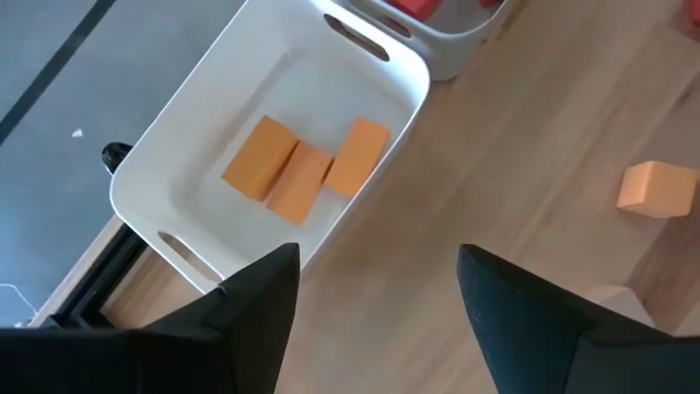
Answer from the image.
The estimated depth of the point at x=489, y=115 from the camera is 280 mm.
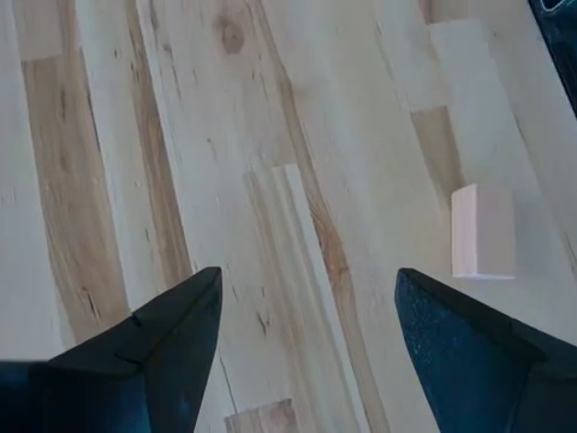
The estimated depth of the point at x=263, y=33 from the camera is 293 mm.
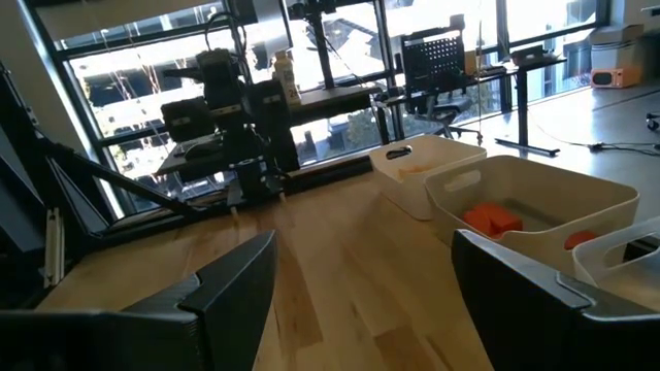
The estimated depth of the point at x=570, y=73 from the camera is 4321 mm.
